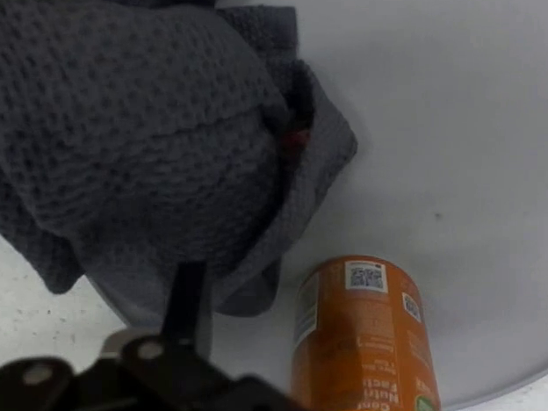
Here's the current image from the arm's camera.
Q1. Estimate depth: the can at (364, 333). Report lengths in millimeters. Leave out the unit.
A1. 243

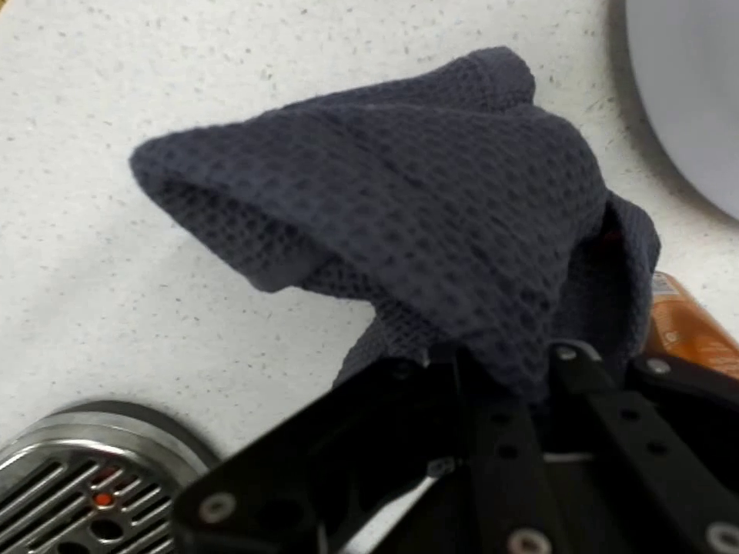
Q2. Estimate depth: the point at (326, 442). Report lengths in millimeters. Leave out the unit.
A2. 98

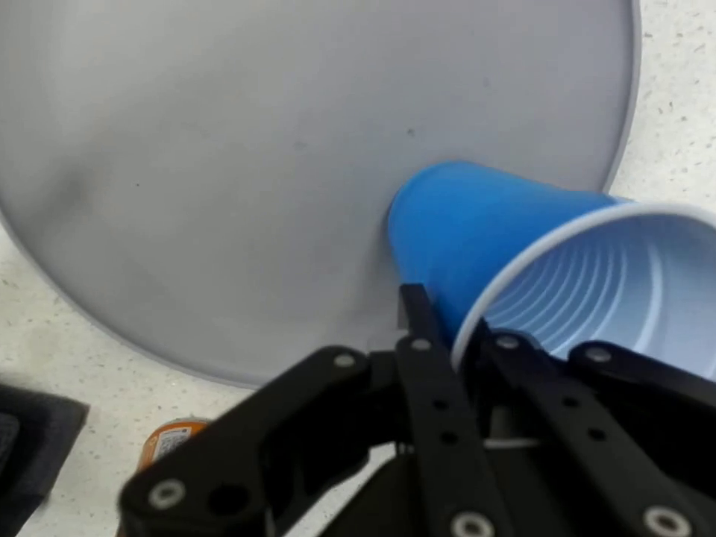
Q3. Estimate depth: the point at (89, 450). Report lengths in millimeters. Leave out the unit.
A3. 306

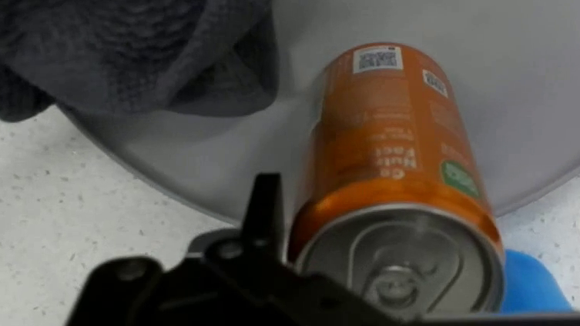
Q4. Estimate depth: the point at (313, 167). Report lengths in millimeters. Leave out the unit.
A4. 164

